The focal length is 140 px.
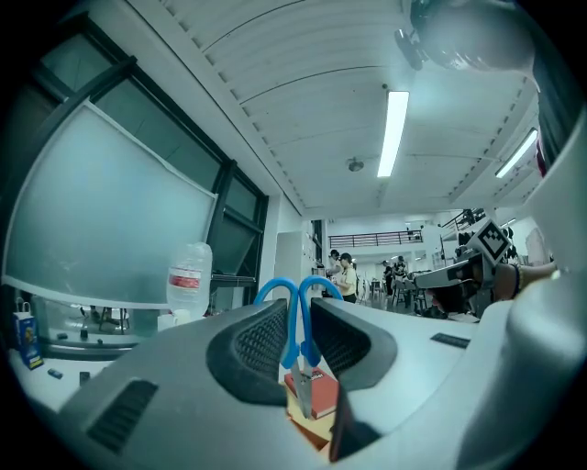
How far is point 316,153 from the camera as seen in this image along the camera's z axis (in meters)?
1.83

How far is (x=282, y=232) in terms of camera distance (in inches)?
84.14

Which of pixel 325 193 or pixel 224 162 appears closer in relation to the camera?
pixel 224 162

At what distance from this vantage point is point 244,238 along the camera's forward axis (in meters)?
1.98

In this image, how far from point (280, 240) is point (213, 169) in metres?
1.35

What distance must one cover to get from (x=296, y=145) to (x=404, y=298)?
16.040 feet

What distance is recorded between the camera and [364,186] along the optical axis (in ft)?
7.91

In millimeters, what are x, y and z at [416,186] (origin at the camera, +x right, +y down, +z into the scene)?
(2356, -891, 2073)

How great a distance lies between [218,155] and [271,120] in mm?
775

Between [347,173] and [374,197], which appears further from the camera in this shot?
[374,197]

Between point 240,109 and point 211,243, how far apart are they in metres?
1.52

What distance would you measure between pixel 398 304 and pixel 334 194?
373.1 centimetres

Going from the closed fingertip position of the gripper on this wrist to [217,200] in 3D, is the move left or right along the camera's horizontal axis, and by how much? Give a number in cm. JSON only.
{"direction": "left", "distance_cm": 87.2}

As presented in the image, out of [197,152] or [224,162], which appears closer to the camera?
[197,152]

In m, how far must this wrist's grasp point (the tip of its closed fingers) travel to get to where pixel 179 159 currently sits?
1.70

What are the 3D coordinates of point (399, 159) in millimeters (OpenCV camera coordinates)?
(1555, -1093, 1612)

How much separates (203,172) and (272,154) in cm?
102.6

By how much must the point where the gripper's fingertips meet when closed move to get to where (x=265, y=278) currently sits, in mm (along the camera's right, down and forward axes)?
(-429, 618, 1853)

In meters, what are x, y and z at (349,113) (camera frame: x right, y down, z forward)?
(0.620, -1.332, 1.192)

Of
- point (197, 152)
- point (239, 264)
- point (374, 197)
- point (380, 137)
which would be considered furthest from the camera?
point (374, 197)

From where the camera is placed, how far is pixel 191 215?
117.1 cm

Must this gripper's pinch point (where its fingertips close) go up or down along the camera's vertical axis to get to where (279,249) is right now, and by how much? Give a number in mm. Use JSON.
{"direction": "down", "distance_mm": 189}

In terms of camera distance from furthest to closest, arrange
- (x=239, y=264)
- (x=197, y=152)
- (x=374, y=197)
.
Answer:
(x=374, y=197) → (x=239, y=264) → (x=197, y=152)

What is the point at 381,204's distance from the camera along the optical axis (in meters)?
2.70

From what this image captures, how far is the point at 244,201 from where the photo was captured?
2.11 metres

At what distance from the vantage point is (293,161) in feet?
6.61

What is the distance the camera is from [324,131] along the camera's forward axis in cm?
147.6
